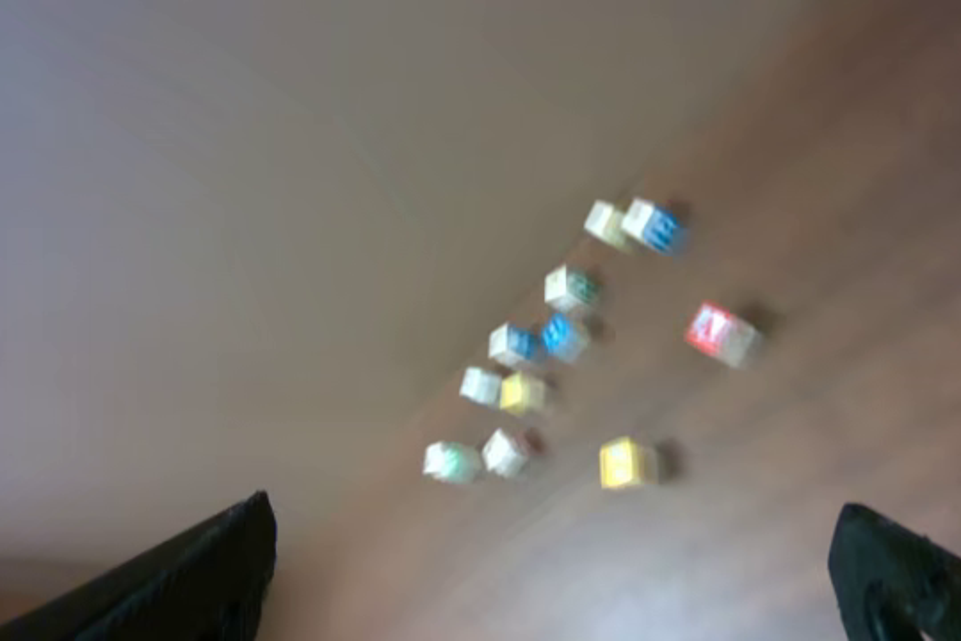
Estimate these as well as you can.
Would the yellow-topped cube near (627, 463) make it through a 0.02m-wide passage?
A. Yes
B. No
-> B. No
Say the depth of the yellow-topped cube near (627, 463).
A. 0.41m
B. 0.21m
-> A. 0.41m
